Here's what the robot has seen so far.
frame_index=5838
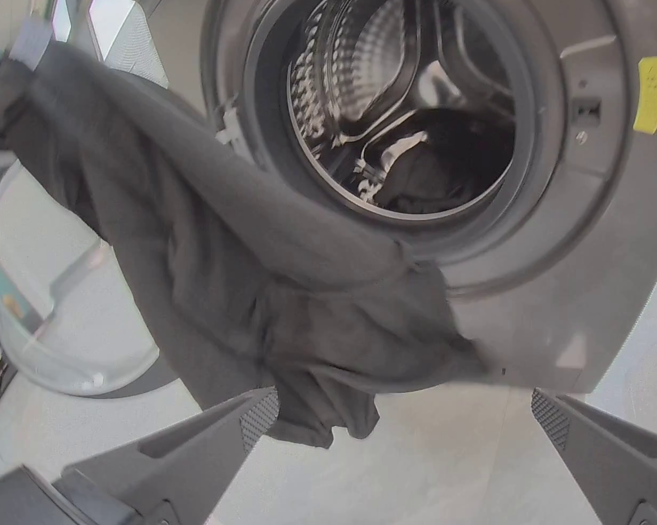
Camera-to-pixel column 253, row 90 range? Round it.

It's roughly 28 centimeters from the lens.

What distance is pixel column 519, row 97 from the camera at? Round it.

Somewhere near 15 centimeters.

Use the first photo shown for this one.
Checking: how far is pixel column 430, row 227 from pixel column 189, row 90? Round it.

Around 38 centimeters.

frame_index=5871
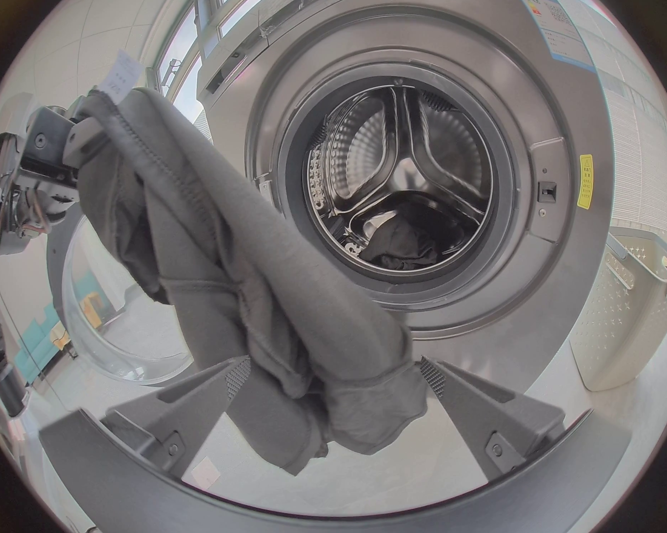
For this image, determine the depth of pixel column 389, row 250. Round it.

About 38 centimeters.

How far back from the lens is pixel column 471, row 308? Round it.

22 centimeters from the camera.

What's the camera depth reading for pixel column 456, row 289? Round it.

Around 22 centimeters.

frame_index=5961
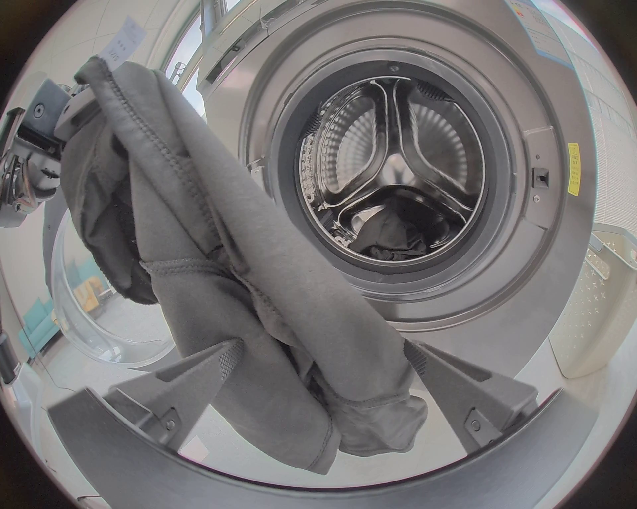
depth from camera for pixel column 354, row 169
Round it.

Depth: 47 centimeters.

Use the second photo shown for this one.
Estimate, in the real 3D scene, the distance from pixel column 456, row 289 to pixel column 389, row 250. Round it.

My estimate is 18 centimeters.

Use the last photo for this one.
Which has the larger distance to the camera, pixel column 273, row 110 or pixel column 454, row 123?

Pixel column 454, row 123 is more distant.

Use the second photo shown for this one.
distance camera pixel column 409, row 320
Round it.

Its depth is about 28 centimeters.

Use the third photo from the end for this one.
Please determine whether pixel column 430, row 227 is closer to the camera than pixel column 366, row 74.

yep

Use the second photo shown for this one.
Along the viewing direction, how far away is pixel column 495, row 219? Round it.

Estimated at 16 centimeters.

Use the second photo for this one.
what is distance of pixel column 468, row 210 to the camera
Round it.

It's roughly 39 centimeters from the lens.

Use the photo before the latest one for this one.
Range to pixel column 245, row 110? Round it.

22 centimeters from the camera.

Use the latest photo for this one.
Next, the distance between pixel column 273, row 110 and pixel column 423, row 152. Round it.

About 35 centimeters, straight-line.

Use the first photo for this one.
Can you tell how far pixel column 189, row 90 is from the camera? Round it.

That's 34 centimeters.

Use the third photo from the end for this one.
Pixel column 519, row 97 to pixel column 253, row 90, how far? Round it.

About 27 centimeters, straight-line.

